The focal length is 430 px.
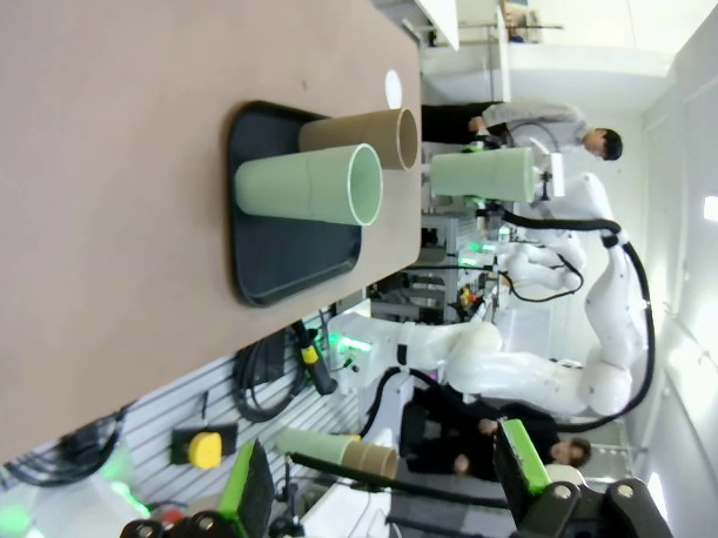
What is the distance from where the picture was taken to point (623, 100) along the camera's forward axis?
12.659ft

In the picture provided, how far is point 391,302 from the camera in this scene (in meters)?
2.69

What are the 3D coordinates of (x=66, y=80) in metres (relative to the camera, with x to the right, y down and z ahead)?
(-0.246, -0.161, 0.276)

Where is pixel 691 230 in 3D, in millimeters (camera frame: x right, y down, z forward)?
(2919, -358, 2945)

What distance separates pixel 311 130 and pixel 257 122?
0.09 metres

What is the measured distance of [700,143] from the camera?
8.704ft

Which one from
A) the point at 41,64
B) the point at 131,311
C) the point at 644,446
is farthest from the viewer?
the point at 644,446

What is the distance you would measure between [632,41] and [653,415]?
3829 mm

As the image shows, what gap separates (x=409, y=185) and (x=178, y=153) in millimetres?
724

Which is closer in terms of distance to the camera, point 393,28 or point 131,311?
point 131,311

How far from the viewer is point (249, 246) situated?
524mm

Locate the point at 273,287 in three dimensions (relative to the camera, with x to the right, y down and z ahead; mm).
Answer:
(-117, 25, 578)

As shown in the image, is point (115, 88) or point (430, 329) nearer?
point (115, 88)

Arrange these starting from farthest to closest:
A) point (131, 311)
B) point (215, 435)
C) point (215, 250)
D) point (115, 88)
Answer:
point (215, 435) → point (215, 250) → point (131, 311) → point (115, 88)

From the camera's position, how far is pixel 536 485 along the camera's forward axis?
0.09 metres

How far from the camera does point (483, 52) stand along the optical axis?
3580 mm

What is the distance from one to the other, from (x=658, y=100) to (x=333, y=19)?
465.9cm

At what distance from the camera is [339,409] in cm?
110.3

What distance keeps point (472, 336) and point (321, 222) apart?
0.48 metres

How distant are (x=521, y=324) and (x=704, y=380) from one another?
5.368 feet

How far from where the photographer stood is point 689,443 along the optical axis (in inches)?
93.21

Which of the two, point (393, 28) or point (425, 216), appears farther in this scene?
point (425, 216)

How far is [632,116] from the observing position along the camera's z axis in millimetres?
4289
